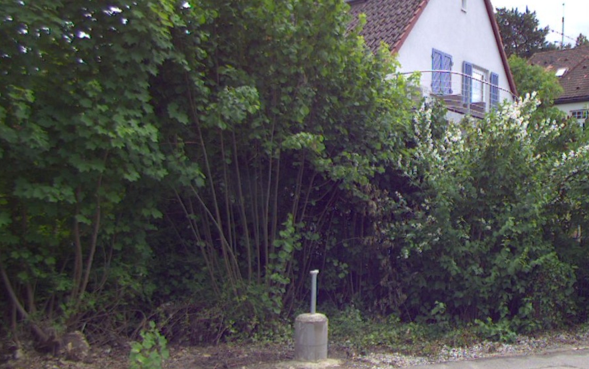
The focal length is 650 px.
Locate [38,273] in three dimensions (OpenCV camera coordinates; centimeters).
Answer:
(-288, 99, 786)

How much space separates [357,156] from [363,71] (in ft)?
4.66

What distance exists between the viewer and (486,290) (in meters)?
9.15

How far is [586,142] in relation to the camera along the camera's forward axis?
9079 mm

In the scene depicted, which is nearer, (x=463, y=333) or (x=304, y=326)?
(x=304, y=326)

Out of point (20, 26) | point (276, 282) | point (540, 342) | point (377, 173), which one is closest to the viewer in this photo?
point (20, 26)

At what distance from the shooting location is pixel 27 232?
7580 millimetres

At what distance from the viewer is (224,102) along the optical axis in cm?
724

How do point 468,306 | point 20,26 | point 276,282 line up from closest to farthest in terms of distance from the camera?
point 20,26
point 276,282
point 468,306

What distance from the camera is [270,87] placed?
9105 mm

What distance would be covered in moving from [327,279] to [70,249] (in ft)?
12.9

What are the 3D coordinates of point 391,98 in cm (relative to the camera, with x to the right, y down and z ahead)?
(168, -140, 1113)

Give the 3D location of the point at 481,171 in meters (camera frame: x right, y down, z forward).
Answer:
(2.74, -0.19, 9.33)

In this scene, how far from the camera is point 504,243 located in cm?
915

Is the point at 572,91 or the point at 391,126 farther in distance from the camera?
the point at 572,91

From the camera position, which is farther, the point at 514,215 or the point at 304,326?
the point at 514,215

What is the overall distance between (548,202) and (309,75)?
419 cm

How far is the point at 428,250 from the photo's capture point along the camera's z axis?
30.6ft

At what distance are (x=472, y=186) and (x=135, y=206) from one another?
15.5 ft

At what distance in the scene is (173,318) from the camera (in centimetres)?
899

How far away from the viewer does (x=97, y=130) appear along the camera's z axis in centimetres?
748

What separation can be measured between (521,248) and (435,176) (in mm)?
1610

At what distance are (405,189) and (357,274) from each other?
1.52m
